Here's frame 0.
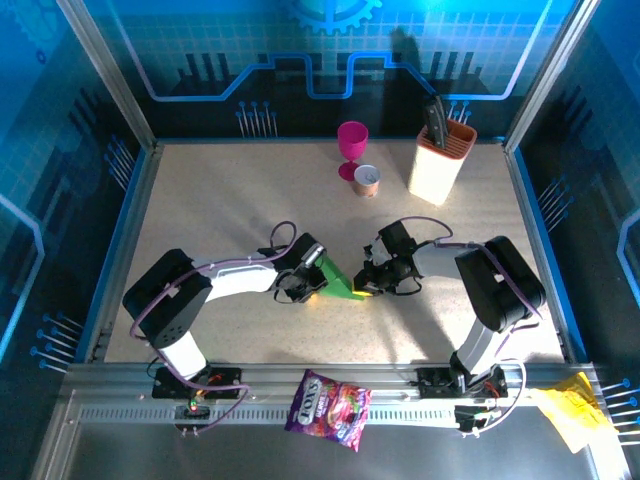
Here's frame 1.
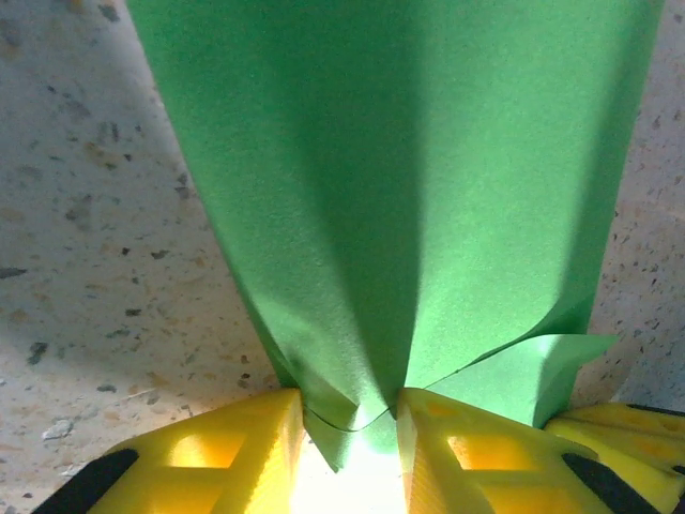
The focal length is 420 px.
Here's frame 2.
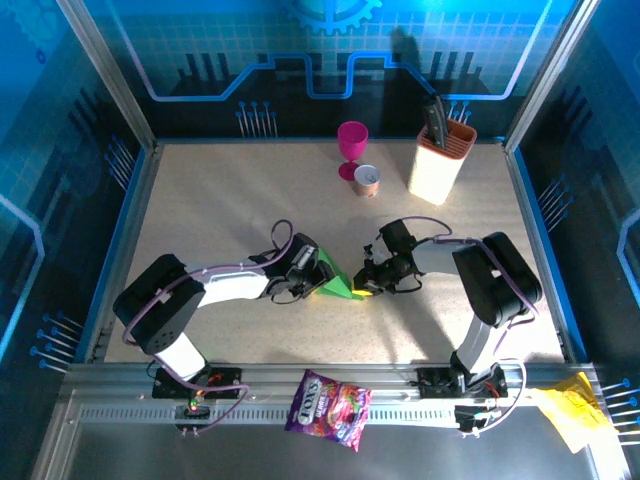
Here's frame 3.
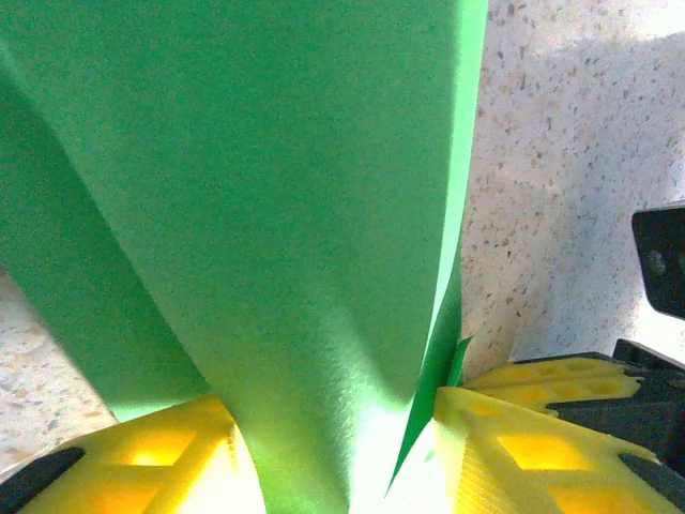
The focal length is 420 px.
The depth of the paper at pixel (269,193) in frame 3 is 8.5 centimetres.
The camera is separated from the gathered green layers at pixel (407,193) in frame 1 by 7.8 centimetres.
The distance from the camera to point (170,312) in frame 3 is 8.3 centimetres.
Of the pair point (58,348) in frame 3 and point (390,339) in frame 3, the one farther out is point (390,339) in frame 3.
